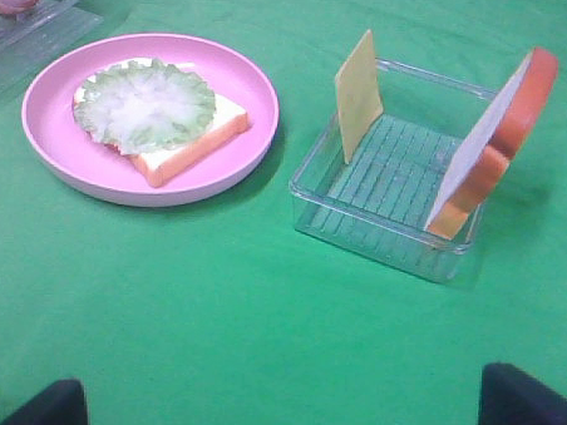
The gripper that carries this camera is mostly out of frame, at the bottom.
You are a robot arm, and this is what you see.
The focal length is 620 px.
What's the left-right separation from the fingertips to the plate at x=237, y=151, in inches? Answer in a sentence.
Seen from the wrist camera, the plate at x=237, y=151 is offset from the fingertips by 0.9 in to the left.

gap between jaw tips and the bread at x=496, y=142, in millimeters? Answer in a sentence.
The distance from the fingertips to the bread at x=496, y=142 is 323 mm.

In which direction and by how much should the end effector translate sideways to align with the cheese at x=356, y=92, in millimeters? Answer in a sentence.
The left/right displacement of the cheese at x=356, y=92 relative to the tool tip is 76 mm to the right.

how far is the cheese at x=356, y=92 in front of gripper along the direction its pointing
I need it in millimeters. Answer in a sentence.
The fingertips would come level with the cheese at x=356, y=92 after a forward move of 426 mm.

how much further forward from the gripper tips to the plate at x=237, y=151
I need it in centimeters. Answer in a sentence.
The remaining forward travel before the fingers are even with the plate at x=237, y=151 is 41.3 cm.

